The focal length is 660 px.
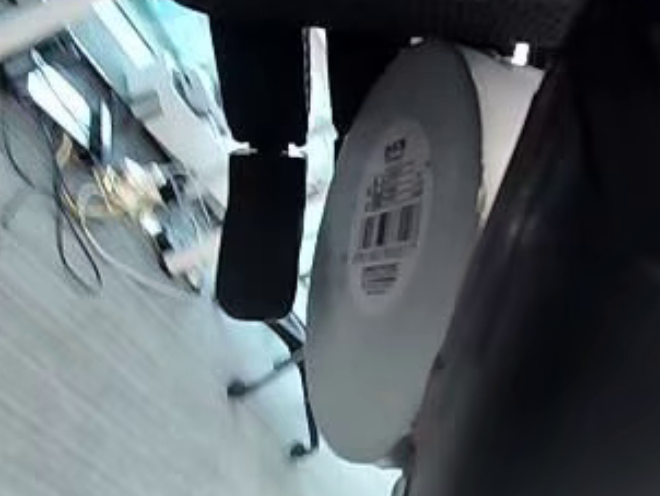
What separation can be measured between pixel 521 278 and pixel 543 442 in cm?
1.8

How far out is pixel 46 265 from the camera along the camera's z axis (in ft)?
5.417

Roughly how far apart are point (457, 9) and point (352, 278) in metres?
0.047

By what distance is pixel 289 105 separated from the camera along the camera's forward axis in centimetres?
14.7

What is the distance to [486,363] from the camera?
69mm

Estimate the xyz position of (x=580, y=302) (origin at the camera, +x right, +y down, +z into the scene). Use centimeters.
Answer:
(2.4, 0.5, 6.0)

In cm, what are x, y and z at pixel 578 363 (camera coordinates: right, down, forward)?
(2.4, 1.2, 6.3)

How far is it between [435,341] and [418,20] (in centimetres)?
4.9

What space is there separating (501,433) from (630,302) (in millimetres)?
21

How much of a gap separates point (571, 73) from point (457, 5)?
1.44 inches

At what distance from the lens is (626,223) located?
0.056 meters

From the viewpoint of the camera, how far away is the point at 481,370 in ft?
0.227

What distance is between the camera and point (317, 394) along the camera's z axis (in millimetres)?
119

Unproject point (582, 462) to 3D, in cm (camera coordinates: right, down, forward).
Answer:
(2.6, 2.3, 6.7)

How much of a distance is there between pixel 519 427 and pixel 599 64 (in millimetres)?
38

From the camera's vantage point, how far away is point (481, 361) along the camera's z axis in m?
0.069

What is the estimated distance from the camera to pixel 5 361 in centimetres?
140.5

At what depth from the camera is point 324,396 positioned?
0.383 feet

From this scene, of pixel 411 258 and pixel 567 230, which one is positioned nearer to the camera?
pixel 567 230

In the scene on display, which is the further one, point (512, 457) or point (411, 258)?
point (411, 258)
